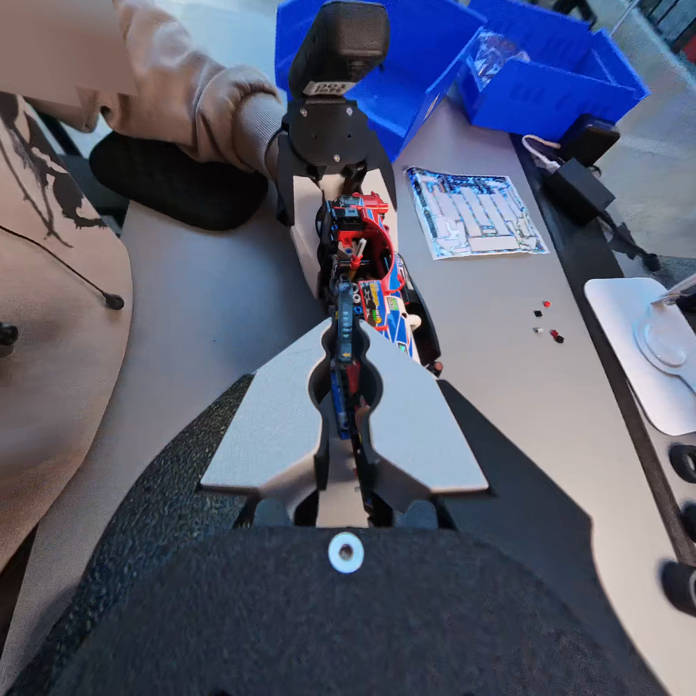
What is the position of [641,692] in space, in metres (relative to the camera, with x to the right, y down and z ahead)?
(0.039, 0.046, 0.039)

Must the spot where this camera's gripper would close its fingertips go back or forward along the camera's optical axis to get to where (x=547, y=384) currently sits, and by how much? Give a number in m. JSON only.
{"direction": "forward", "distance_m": 0.200}

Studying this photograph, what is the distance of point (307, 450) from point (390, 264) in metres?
0.18

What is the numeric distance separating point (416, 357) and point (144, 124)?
37.7 cm

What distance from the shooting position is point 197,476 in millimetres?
65

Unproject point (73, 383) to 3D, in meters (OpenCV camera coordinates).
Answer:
(-0.214, 0.028, 0.228)

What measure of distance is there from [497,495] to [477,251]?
1.355 ft

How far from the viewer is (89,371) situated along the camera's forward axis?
0.24m

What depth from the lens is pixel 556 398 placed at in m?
0.35

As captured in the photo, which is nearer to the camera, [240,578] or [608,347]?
[240,578]

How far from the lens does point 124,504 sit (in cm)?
6.7

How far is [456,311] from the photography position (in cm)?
36.6

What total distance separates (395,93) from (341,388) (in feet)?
1.96

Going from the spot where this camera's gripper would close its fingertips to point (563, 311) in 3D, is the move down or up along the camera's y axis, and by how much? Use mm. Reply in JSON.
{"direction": "up", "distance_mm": 36}

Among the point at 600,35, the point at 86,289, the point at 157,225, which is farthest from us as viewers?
the point at 600,35

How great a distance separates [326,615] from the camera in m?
0.04

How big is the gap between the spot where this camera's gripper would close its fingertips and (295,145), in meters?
0.18

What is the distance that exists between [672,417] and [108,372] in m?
0.64

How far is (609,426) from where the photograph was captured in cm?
34.9

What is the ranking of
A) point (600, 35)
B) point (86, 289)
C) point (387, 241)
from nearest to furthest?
point (387, 241)
point (86, 289)
point (600, 35)

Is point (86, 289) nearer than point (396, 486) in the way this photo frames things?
No

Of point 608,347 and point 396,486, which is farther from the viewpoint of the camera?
point 608,347

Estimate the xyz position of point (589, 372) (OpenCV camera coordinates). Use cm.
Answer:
(30.8, 3.1, 37.3)

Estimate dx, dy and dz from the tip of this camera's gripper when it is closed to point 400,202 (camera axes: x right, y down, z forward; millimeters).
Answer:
(75, -195, 267)

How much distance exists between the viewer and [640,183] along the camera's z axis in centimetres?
199.3

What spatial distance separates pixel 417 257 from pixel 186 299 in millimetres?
280

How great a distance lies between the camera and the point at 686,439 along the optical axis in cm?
36.6
